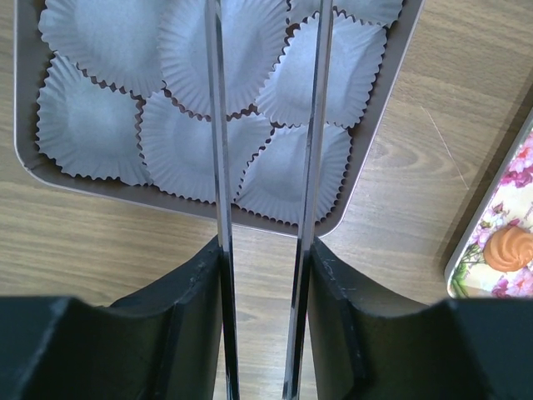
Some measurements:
Which way should the end effector shift to line up with the flowered tray located at <505, 206>, left or right? Answer in a sentence. The answer is right.
Left or right of the claw is the orange swirl cookie located at <508, 252>? Answer in a sentence. That's right.
What is the projected distance from the fingertips to the flowered tray located at <505, 206> along the approach direction? Tell me briefly. Roughly 8.5 cm.
